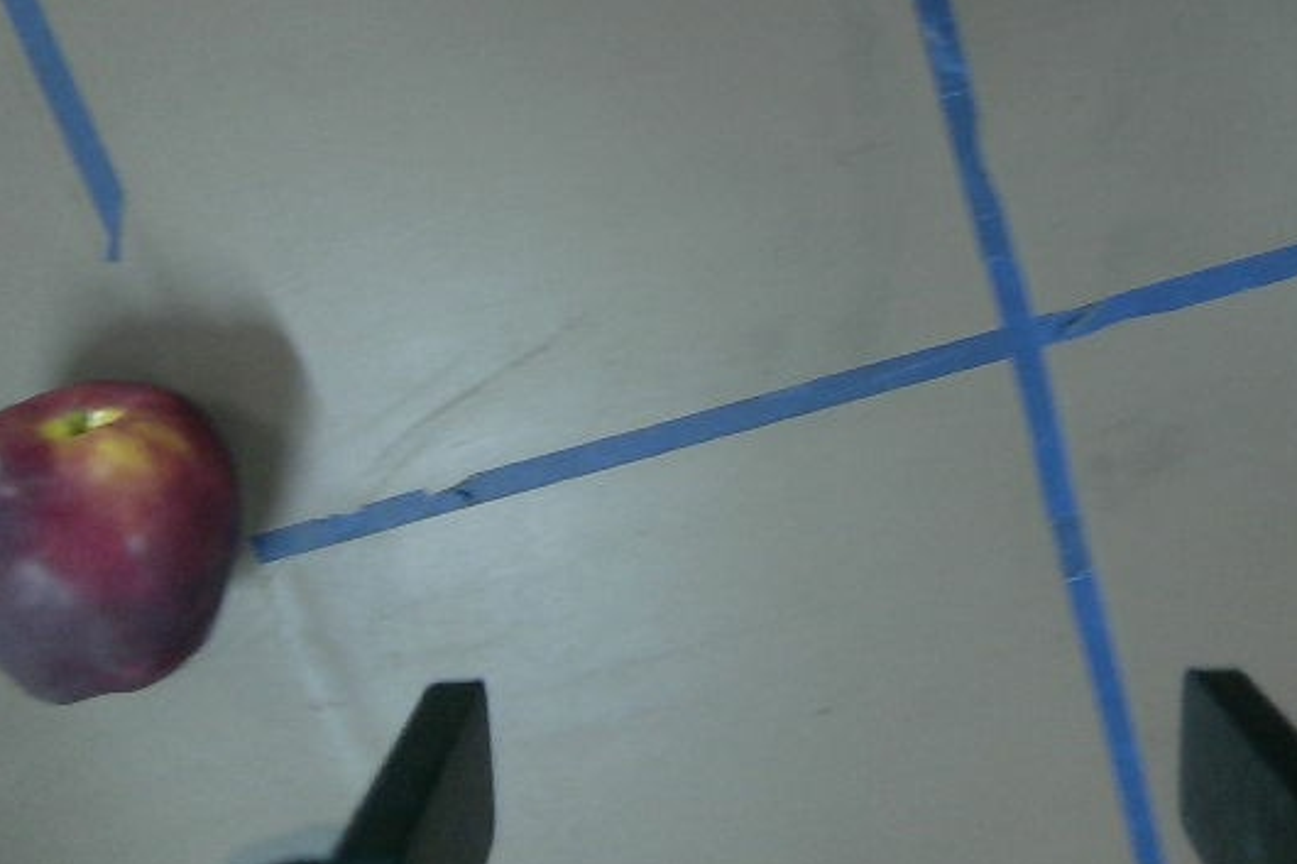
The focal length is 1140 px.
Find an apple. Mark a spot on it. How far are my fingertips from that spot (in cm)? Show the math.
Where the fingertips would meet: pixel (828, 704), depth: about 16.0 cm
Apple: pixel (94, 488), depth: about 30.3 cm
Ahead = object depth - fingertip depth = 30.3 - 16.0 = 14.3 cm
Right of the fingertips: about -18.5 cm
Down from the fingertips: about -0.6 cm
Total distance = sqrt(ahead^2 + right^2 + down^2) = sqrt(14.3^2 + (-18.5)^2 + (-0.6)^2) = 23.4 cm
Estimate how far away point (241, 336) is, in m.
0.34
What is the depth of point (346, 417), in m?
0.34
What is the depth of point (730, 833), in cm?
38.9
